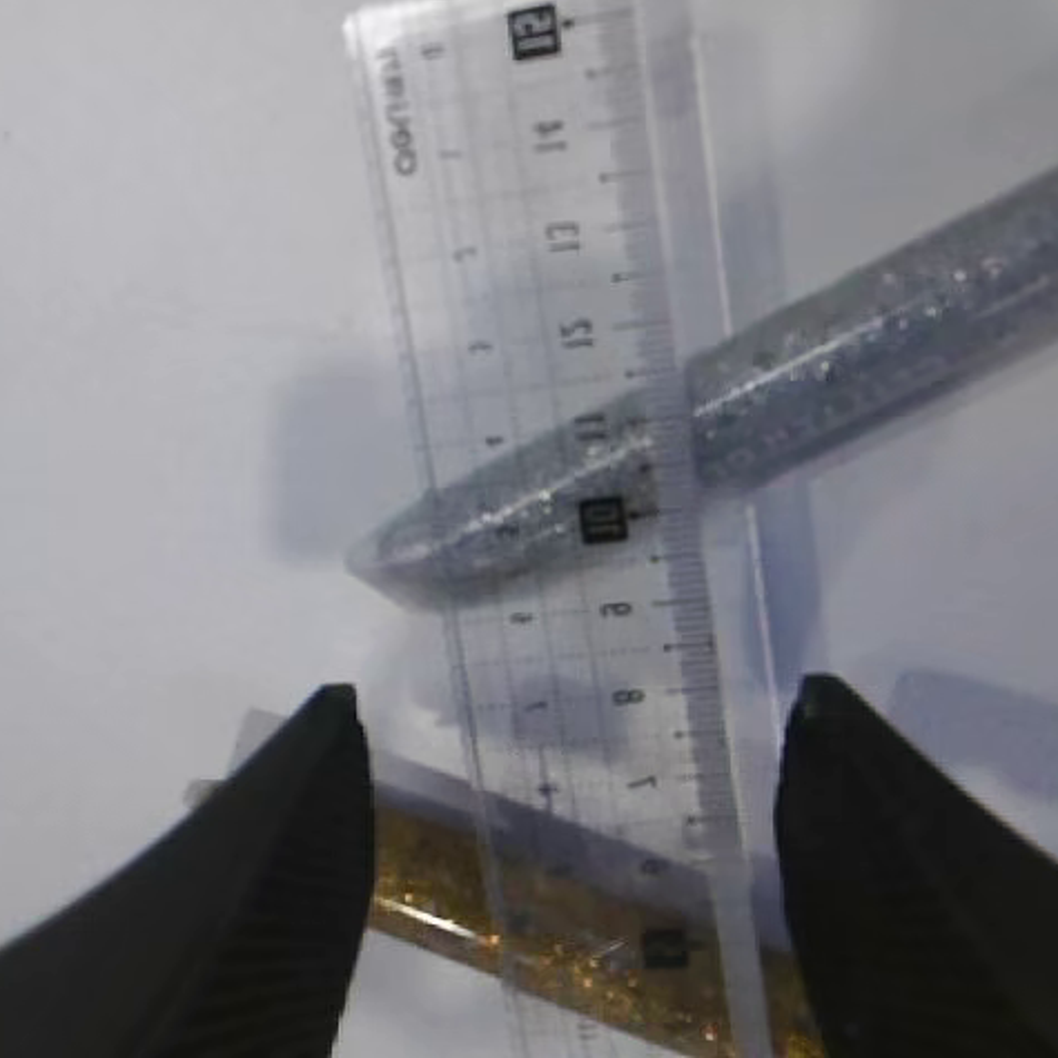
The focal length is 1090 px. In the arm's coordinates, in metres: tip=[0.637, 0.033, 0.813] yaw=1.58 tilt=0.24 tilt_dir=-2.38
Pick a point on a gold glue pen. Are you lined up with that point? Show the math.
Gold glue pen: at (497, 907)
Spot straight below the gripper: (583, 666)
Gap right in the picture ≈ -0.008 m
Gap up in the picture ≈ -0.027 m
Picture right, in the arm's axes = (cos(yaw), sin(yaw)) = (cos(1.58), sin(1.58)) = (-0.009, 1.000)
Picture up, in the arm's axes = (-sin(yaw), cos(yaw)) = (-1.000, -0.009)
Move = gap right × picture right + gap up × picture up = -0.008 × (-0.009, 1.000) + (-0.027) × (-1.000, -0.009) = (0.027, -0.008) m
Target = tip + move = (0.637, 0.033) + (0.027, -0.008) = (0.664, 0.025) m
Length of the move = √(0.027² + (-0.008)²) = 0.028 m
Lined up (within 0.02 m)? 0.028 ≥ 0.02, so no
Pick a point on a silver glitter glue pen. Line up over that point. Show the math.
Silver glitter glue pen: at (909, 312)
Spot straight below the gripper: (583, 666)
Gap right in the picture ≈ 0.034 m
Gap up in the picture ≈ 0.044 m
Picture right, in the arm's axes = (cos(yaw), sin(yaw)) = (cos(1.58), sin(1.58)) = (-0.009, 1.000)
Picture up, in the arm's axes = (-sin(yaw), cos(yaw)) = (-1.000, -0.009)
Move = gap right × picture right + gap up × picture up = 0.034 × (-0.009, 1.000) + 0.044 × (-1.000, -0.009) = (-0.044, 0.034) m
Target = tip + move = (0.637, 0.033) + (-0.044, 0.034) = (0.593, 0.067) m
Length of the move = √((-0.044)² + 0.034²) = 0.056 m
Lined up before the move (within 0.02 m)? 0.056 ≥ 0.02, so no
